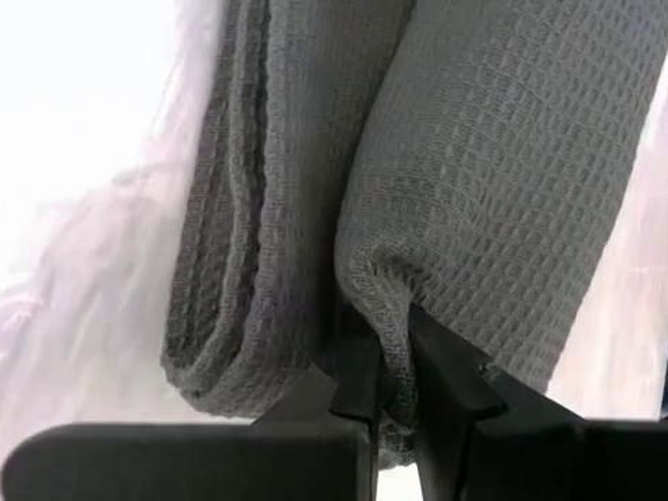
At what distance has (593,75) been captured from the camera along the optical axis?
0.107m

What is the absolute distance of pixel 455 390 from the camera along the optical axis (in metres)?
0.065

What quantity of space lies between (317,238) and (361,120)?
35mm

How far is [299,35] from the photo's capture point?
4.39 inches

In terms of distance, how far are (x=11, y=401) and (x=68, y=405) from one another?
12mm

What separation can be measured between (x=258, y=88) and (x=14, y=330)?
0.080 metres

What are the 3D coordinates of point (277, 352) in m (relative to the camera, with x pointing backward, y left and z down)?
(-0.103, 0.013, 0.023)

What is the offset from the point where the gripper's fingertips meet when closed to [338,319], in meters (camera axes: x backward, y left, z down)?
(0.001, 0.011, -0.004)

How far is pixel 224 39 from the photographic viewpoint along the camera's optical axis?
122 millimetres

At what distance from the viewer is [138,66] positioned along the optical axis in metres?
0.116

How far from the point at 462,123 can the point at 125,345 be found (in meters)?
0.098

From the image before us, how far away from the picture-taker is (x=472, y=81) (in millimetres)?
103

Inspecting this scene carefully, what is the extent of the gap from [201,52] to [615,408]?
0.709 feet

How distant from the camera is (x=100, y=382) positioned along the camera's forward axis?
0.112 m

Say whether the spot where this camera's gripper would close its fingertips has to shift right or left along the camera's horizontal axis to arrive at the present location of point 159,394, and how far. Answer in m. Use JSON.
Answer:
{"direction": "left", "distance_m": 0.058}

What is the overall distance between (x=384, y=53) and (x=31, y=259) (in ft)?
0.338

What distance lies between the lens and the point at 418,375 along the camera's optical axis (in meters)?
0.081

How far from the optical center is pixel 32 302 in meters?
0.104

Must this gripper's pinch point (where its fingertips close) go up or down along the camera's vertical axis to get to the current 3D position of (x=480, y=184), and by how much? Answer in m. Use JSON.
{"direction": "up", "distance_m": 0.035}

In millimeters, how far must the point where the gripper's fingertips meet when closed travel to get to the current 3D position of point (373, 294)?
22

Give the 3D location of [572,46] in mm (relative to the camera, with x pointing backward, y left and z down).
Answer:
(-105, -57, -48)

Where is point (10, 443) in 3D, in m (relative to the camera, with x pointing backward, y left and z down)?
(-0.102, 0.073, 0.044)
